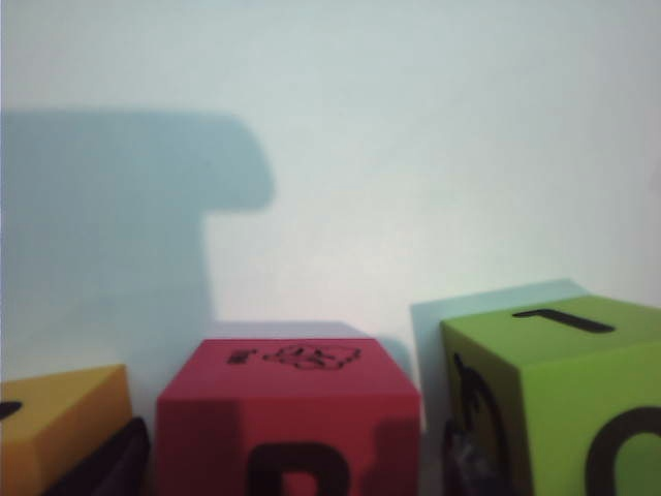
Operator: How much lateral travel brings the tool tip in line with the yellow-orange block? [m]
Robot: 0.049 to the left
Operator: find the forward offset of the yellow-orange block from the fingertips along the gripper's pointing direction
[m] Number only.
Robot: 0.007
